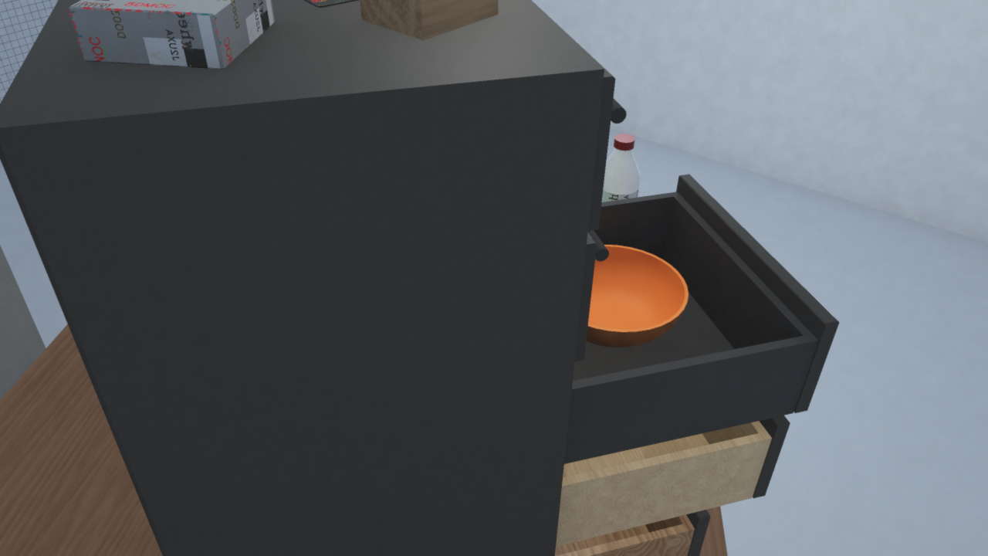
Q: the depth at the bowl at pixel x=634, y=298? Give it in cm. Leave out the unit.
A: 75.3
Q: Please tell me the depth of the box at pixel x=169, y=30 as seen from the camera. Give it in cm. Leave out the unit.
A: 38.0
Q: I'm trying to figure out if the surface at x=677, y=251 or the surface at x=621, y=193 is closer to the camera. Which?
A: surface at x=677, y=251
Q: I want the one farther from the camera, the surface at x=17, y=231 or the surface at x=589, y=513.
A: surface at x=17, y=231
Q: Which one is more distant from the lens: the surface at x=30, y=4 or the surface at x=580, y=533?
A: surface at x=30, y=4
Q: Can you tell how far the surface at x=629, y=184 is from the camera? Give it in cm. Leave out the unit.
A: 114.0
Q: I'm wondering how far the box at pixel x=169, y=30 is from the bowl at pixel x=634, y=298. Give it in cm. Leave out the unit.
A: 49.9
